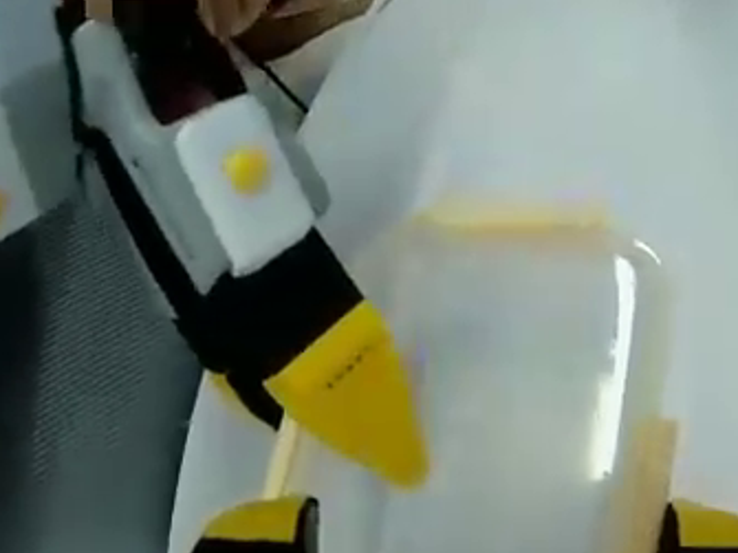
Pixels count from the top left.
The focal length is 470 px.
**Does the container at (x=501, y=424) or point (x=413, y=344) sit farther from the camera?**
point (x=413, y=344)

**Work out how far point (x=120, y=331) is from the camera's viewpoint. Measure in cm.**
about 29.4 centimeters

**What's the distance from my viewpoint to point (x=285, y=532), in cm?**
about 9.6 centimeters

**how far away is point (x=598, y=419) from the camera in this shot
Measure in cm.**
about 16.8 centimeters

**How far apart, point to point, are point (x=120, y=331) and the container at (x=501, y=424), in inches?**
about 10.2 inches

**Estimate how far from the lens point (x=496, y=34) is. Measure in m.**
about 0.318 meters

